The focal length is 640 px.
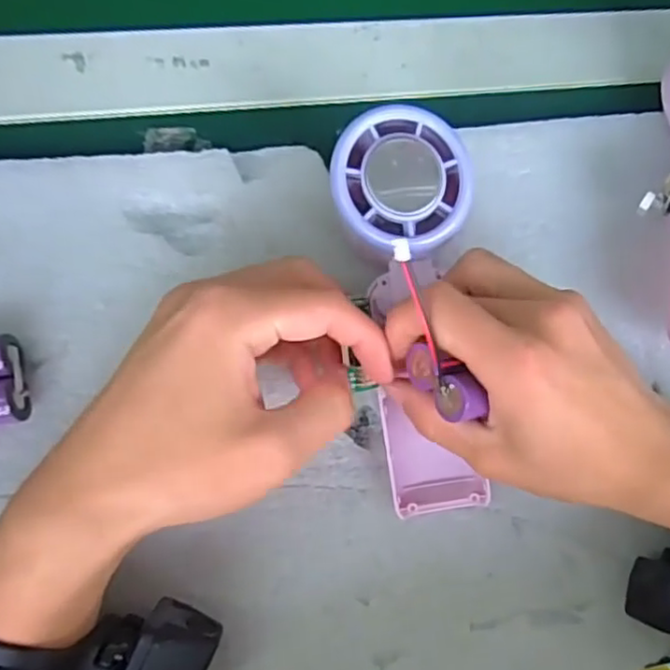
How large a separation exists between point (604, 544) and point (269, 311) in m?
0.19

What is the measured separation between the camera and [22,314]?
0.32 metres

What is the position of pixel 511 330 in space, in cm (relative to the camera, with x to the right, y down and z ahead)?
(6.2, -0.1, 21.8)

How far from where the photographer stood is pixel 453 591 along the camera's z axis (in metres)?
0.28

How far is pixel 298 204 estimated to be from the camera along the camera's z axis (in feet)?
1.08

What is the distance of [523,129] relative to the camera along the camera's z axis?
0.33 m

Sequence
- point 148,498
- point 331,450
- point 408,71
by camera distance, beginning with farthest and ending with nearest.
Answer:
point 408,71 > point 331,450 > point 148,498

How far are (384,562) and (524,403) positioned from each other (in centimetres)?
11.1

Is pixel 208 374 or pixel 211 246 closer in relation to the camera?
pixel 208 374

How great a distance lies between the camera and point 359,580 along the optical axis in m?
0.28

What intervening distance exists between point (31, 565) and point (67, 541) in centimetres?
1.4

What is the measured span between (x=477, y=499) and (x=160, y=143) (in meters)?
0.22

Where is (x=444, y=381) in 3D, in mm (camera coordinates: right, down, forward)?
(42, 18, 238)

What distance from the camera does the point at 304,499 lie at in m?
0.29

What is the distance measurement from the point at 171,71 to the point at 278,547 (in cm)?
23.1

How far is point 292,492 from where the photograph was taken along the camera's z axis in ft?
0.96

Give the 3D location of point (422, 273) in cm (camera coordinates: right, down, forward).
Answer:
(4.1, -2.5, 28.7)

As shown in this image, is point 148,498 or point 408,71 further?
point 408,71

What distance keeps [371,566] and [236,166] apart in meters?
0.20

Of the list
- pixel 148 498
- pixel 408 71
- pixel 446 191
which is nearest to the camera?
pixel 148 498

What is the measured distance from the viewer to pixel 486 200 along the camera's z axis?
12.65 inches

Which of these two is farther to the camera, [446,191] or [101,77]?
[101,77]

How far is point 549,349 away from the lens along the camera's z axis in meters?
0.22
